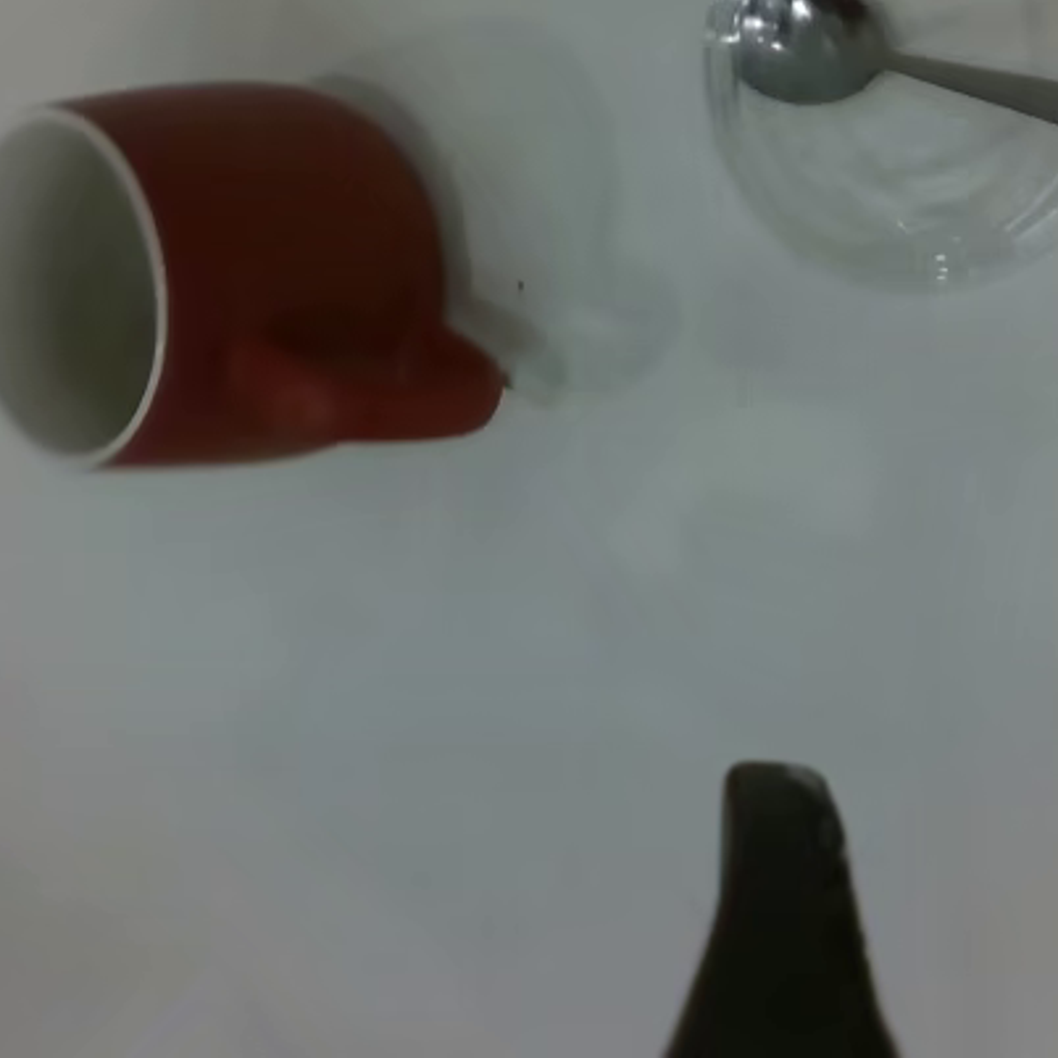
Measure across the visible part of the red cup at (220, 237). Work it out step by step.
Physical size ≈ 8.7 cm
Opposite edges: (202, 85), (247, 458)
Size in pixels = √((247 - 202)² + (458 - 85)²) = 376 px
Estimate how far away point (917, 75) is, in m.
0.317
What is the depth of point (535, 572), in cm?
39.7
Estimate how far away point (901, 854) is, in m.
0.342
